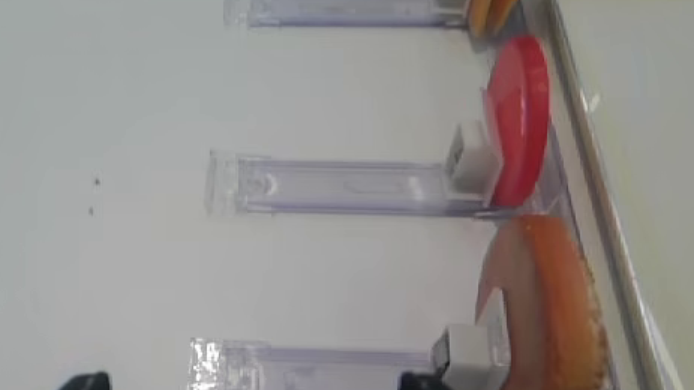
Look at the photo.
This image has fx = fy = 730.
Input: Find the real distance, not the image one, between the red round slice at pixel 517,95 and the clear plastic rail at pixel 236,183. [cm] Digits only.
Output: 15.0
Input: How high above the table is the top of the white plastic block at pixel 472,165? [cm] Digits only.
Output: 4.8
